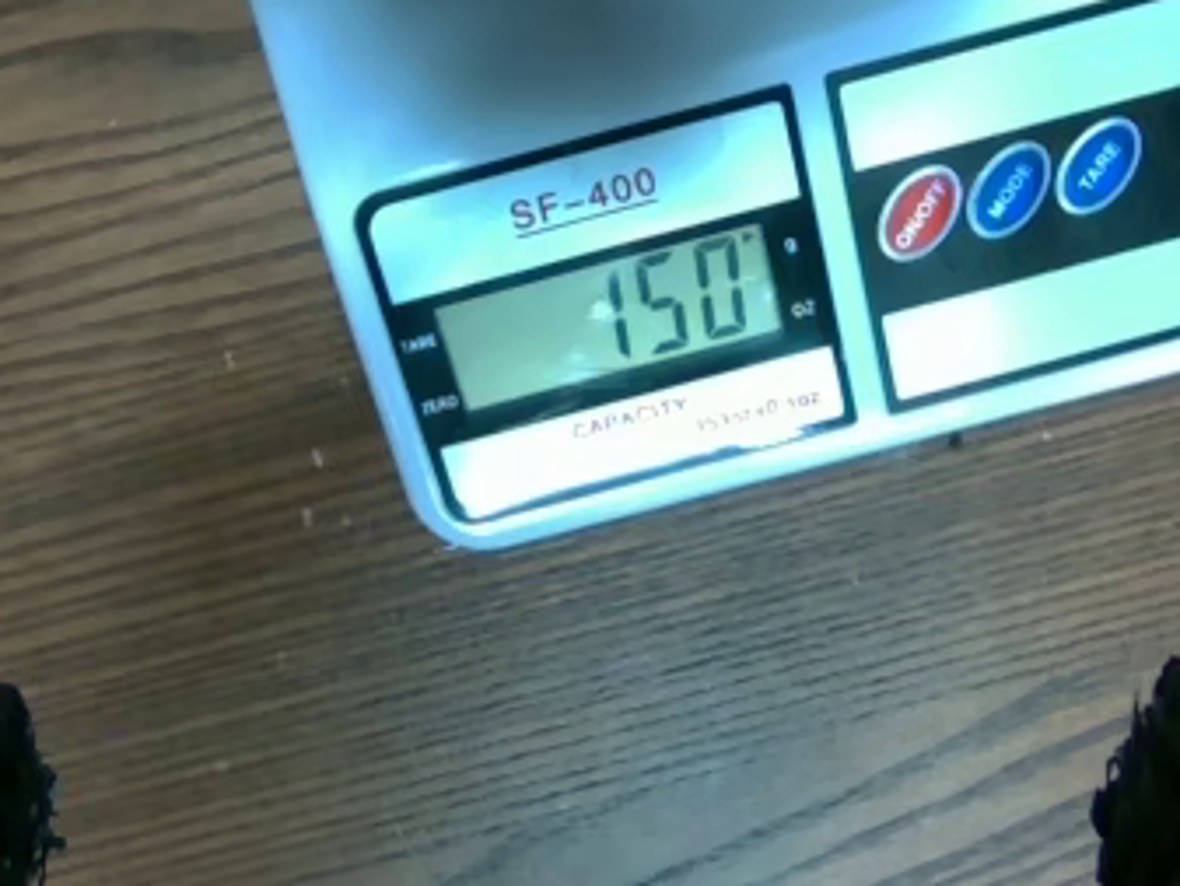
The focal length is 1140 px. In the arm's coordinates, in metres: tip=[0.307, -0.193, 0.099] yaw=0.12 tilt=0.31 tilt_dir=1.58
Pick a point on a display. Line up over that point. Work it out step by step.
Display: pixel (642, 309)
Where the gripper would land: (578, 471)
Error right in the image ~ 0.009 m
Error up in the image ~ 0.027 m
Image right, in the arm's axes = (cos(yaw), sin(yaw)) = (cos(0.12), sin(0.12)) = (0.993, 0.120)
Image up, in the arm's axes = (-sin(yaw), cos(yaw)) = (-0.120, 0.993)
Move = error right * image right + error up * image up = 0.009 * (0.993, 0.120) + 0.027 * (-0.120, 0.993) = (0.006, 0.028) m
Goal = tip + move = (0.307, -0.193) + (0.006, 0.028) = (0.313, -0.165) m
Distance to move = sqrt(0.006**2 + 0.028**2) = 0.029 m
Lined up before the move (within 0.02 m)? 0.029 >= 0.02, so no
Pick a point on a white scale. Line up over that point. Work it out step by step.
White scale: pixel (758, 225)
Where the gripper would land: (578, 471)
Error right in the image ~ 0.027 m
Error up in the image ~ 0.040 m
Image right, in the arm's axes = (cos(yaw), sin(yaw)) = (cos(0.12), sin(0.12)) = (0.993, 0.120)
Image up, in the arm's axes = (-sin(yaw), cos(yaw)) = (-0.120, 0.993)
Move = error right * image right + error up * image up = 0.027 * (0.993, 0.120) + 0.040 * (-0.120, 0.993) = (0.022, 0.043) m
Goal = tip + move = (0.307, -0.193) + (0.022, 0.043) = (0.329, -0.150) m
Distance to move = sqrt(0.022**2 + 0.043**2) = 0.048 m
Lined up before the move (within 0.02 m)? 0.048 >= 0.02, so no
